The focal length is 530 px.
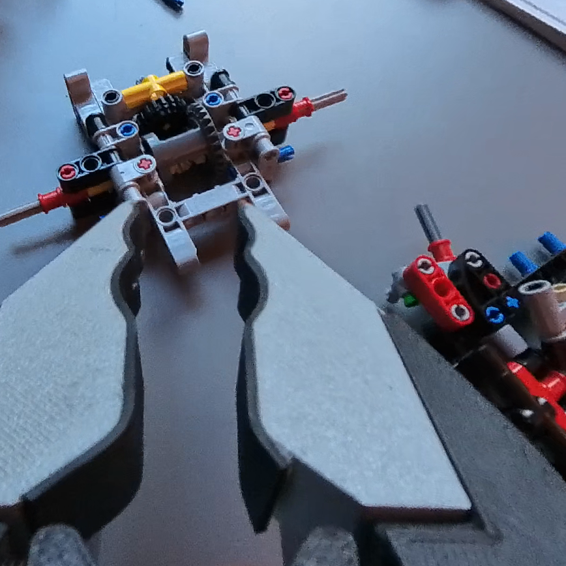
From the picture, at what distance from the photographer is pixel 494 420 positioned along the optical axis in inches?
3.26

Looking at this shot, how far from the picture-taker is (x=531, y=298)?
0.16 meters

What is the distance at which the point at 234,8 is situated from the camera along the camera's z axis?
0.778 ft

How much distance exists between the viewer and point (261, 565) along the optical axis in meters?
0.15

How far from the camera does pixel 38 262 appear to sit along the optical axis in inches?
6.66

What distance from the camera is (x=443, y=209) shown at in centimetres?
21.1
